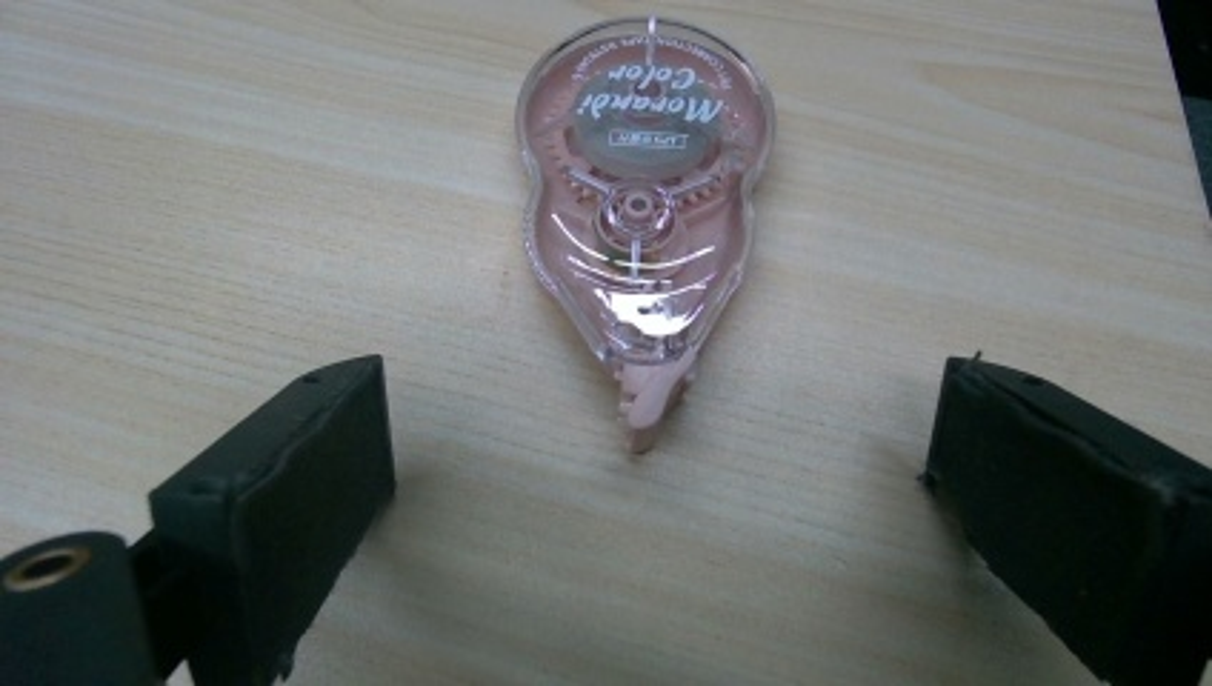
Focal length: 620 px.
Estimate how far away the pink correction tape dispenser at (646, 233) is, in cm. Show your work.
Real span ≈ 4.0 cm
Endpoints: (526, 209), (744, 254)
Span in the image = √((744 − 526)² + (254 − 209)²) = 223 px
Distance = focal length × real span / span in the image = 620 × 4.0 / 223 = 11.1 cm
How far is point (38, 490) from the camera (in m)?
0.10
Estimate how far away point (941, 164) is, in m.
0.13
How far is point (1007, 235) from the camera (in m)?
0.12
